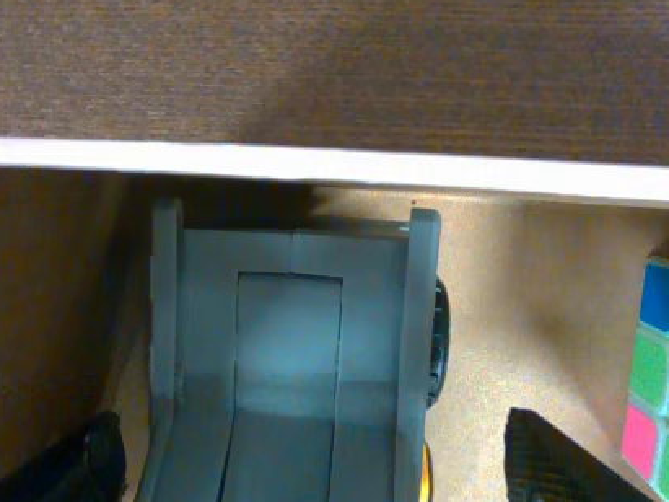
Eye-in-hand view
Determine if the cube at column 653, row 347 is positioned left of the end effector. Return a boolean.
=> False
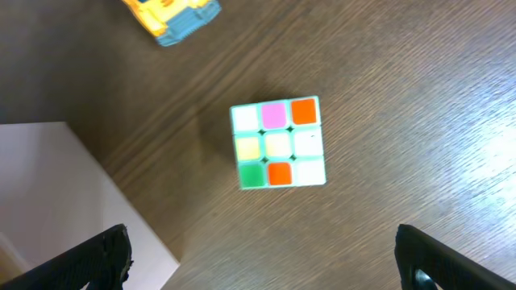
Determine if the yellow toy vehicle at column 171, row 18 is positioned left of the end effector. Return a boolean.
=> True
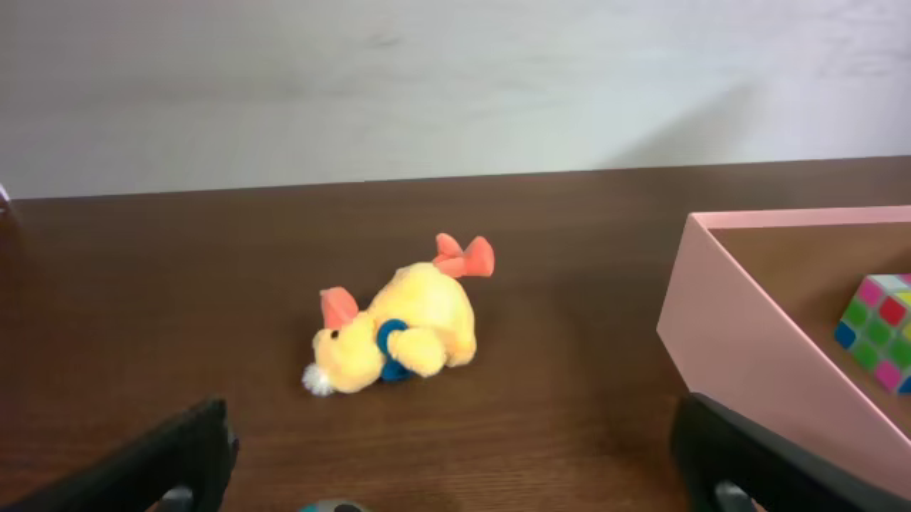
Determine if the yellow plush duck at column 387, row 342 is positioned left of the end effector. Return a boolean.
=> True
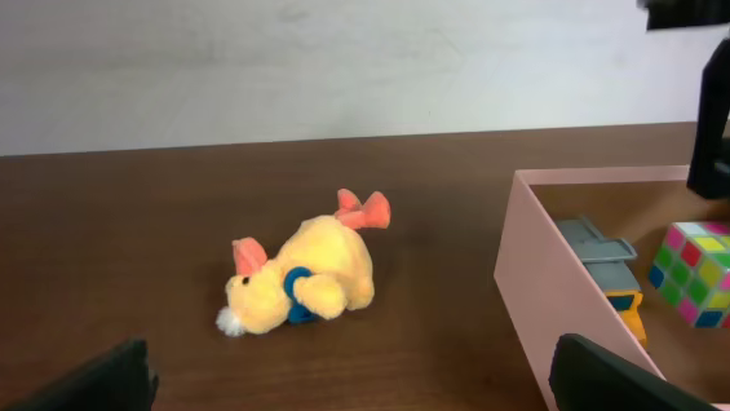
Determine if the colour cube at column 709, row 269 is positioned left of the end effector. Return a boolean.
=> False
